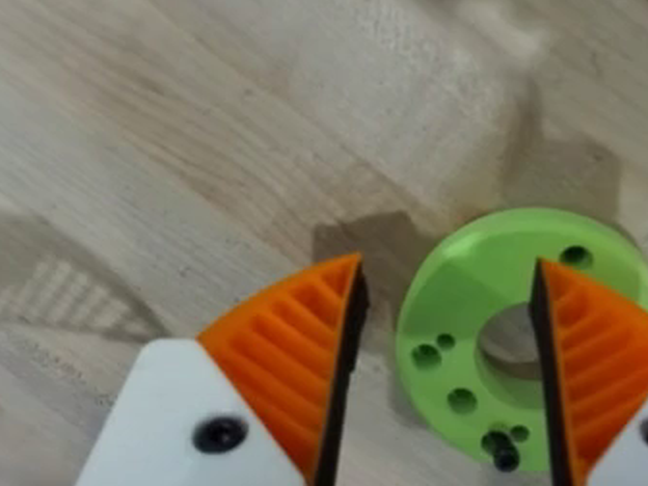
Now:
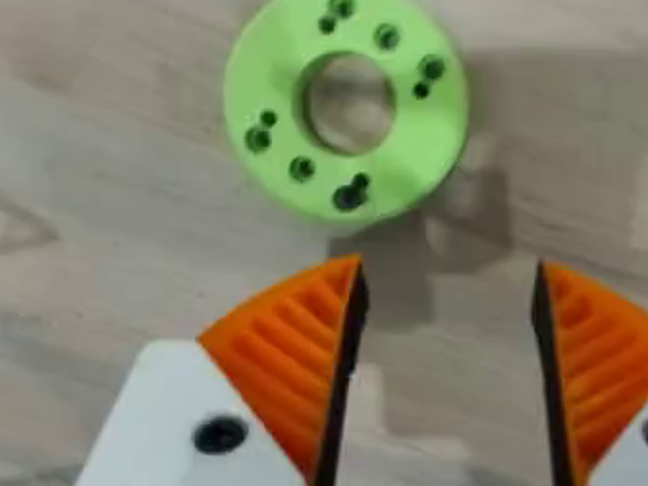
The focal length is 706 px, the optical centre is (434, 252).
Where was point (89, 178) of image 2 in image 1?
[224, 302]
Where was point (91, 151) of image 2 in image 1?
[235, 277]
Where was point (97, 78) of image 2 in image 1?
[265, 208]
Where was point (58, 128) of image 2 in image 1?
[207, 243]
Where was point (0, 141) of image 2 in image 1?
[140, 234]
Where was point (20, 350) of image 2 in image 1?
hidden
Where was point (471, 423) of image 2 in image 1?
out of view
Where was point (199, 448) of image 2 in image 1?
on the gripper
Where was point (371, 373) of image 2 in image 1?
out of view
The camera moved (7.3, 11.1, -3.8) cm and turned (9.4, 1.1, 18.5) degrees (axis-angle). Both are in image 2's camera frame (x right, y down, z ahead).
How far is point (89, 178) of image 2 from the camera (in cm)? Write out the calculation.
Match in image 1: (224, 302)
Lens distortion: small
Without the rotation = (224, 302) rotated by (-9.4, -1.1, -18.5) degrees = (249, 489)
Shift in y = 489 - 178 = 311 px
Pixels from centre = 489 - 252 = 237 px
Depth = (focal length * move down - pixels from centre * move ahead) / shift = (706 * 11.1 - 237 * (-3.8)) / 311 = (7836.6 - (-900.6)) / 311 = 8737.2 / 311 = 28.1 cm
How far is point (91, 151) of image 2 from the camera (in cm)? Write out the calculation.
Match in image 1: (235, 277)
Lens distortion: small
Without the rotation = (235, 277) rotated by (-9.4, -1.1, -18.5) degrees = (253, 460)
Shift in y = 460 - 151 = 309 px
Pixels from centre = 460 - 252 = 208 px
Depth = (focal length * move down - pixels from centre * move ahead) / shift = (706 * 11.1 - 208 * (-3.8)) / 309 = (7836.6 - (-790.4)) / 309 = 8627 / 309 = 27.9 cm
